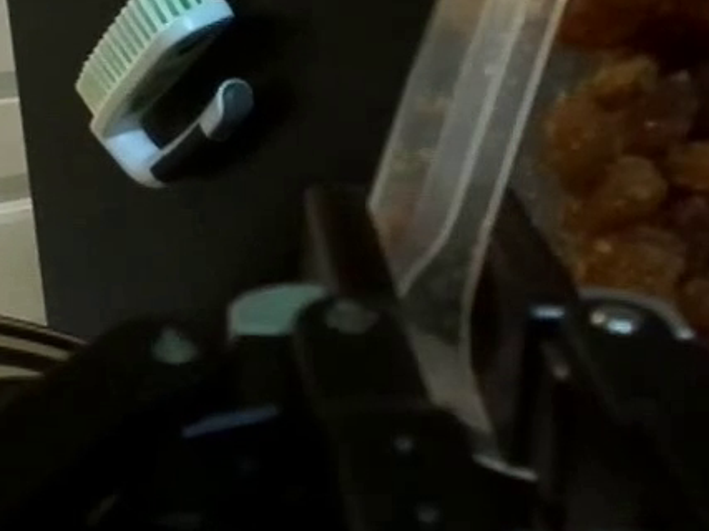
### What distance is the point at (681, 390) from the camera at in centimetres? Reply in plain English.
It's roughly 11.6 cm from the lens.

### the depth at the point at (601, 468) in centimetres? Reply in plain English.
The camera is 11.5 cm from the point at (601, 468).

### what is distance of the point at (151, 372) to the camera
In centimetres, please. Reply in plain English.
11.6 cm.

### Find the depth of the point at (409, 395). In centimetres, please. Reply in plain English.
It's about 11.2 cm away.

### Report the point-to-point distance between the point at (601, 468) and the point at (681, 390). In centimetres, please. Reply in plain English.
Around 1.0 cm.

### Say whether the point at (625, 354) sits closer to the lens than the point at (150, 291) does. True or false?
true

